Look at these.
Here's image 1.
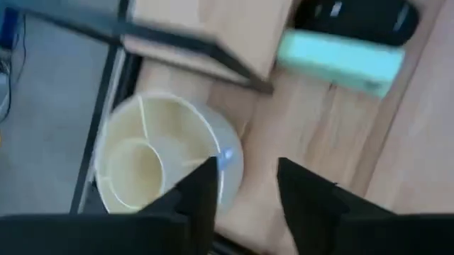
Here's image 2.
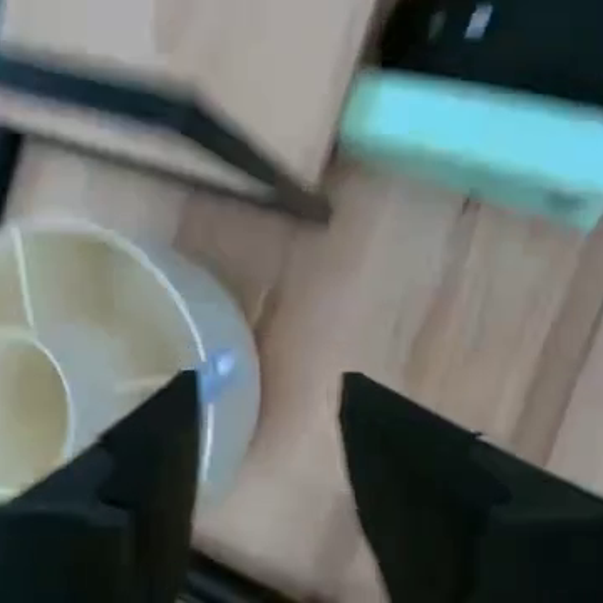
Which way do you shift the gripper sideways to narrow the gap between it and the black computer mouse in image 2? Right
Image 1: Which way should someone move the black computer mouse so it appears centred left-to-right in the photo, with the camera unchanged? Left
